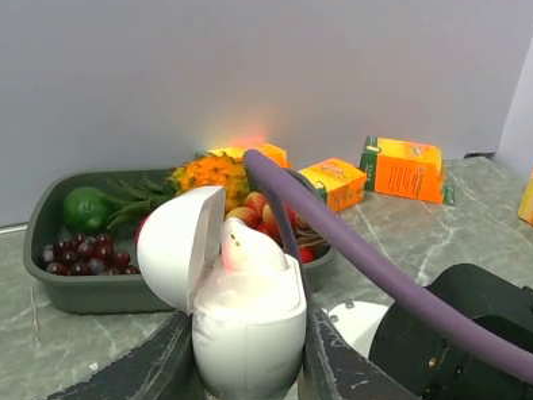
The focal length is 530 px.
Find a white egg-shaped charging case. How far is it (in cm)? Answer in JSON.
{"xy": [213, 269], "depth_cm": 12.7}
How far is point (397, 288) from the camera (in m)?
0.133
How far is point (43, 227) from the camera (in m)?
0.632
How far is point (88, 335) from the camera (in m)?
0.553
